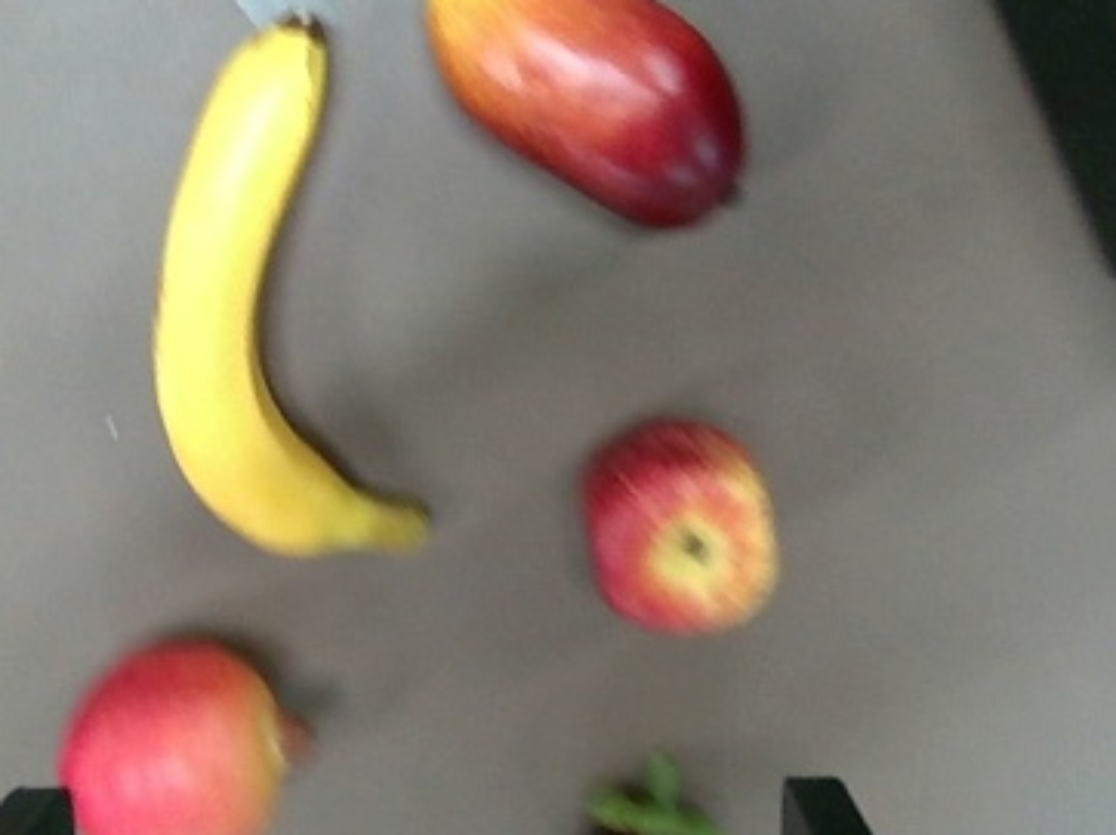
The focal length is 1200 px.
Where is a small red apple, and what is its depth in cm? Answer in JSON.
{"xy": [676, 497], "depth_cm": 39.7}
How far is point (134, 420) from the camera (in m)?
0.431
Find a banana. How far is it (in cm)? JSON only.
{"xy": [245, 460], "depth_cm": 40.2}
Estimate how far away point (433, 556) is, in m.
0.457
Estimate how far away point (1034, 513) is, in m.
0.476
